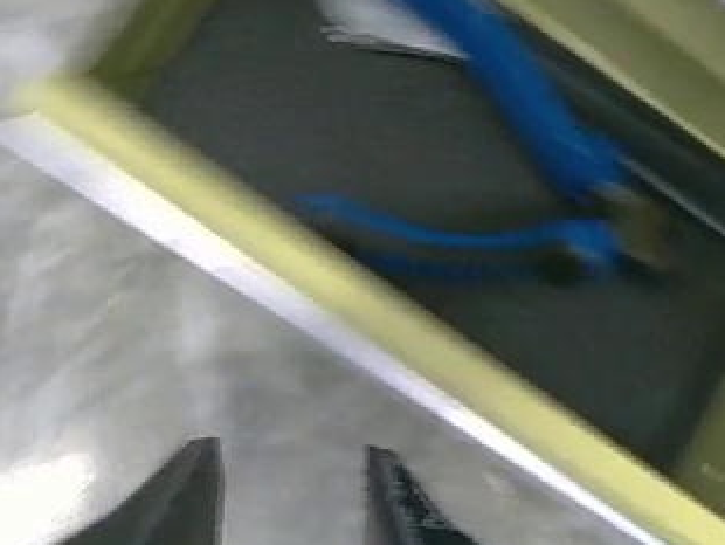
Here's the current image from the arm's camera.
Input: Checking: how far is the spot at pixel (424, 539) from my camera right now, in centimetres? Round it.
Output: 10 centimetres.
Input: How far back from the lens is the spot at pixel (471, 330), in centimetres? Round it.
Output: 31 centimetres.
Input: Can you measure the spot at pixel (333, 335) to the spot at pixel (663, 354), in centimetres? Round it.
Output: 14 centimetres.
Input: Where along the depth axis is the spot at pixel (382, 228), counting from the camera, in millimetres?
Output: 253 millimetres.
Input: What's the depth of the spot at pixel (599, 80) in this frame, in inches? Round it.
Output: 13 inches.
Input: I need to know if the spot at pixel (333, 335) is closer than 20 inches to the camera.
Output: Yes.
